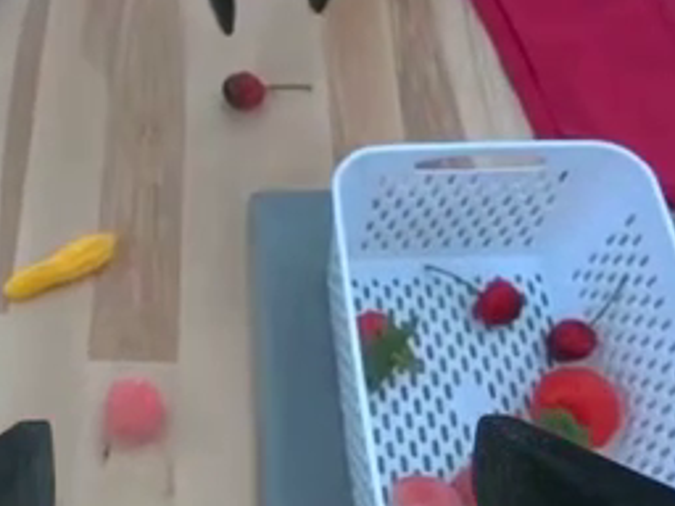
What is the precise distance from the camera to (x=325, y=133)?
20.47 inches

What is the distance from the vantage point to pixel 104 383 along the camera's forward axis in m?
0.416

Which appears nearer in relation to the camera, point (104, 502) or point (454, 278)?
point (104, 502)

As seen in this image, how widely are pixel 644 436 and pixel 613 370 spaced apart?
0.125 feet

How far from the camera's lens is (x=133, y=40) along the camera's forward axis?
21.14 inches

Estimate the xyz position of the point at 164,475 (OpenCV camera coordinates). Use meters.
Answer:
(-0.083, 0.107, 0.397)

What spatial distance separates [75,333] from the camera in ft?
1.399

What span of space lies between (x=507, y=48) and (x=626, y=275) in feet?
0.648

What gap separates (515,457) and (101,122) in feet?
1.454

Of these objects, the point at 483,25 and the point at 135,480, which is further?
the point at 483,25

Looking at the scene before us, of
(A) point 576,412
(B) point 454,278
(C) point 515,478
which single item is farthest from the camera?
(B) point 454,278

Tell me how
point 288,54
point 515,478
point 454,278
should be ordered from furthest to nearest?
point 288,54 → point 454,278 → point 515,478

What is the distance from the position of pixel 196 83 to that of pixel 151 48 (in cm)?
4.0

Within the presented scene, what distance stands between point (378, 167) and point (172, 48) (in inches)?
7.71

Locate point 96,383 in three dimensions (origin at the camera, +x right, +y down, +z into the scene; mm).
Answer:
(-122, 66, 415)

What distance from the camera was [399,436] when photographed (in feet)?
1.388

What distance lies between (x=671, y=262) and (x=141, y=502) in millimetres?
261

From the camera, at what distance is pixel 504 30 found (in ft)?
1.907

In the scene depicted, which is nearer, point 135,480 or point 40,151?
point 135,480

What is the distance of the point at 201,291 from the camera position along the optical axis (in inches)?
17.78

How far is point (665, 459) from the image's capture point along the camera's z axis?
40.0 cm

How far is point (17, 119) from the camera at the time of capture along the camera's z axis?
49.2 cm

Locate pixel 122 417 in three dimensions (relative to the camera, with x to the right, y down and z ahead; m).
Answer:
(-0.101, 0.077, 0.388)
